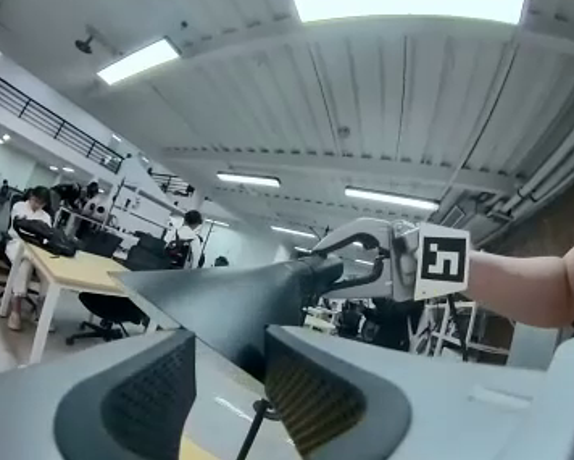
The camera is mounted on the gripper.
| closer: pixel (360, 194) or pixel (44, 281) | pixel (44, 281) |
| closer: pixel (89, 68) or pixel (176, 55) | pixel (176, 55) |
| closer: pixel (231, 25) or pixel (103, 163) | pixel (231, 25) |
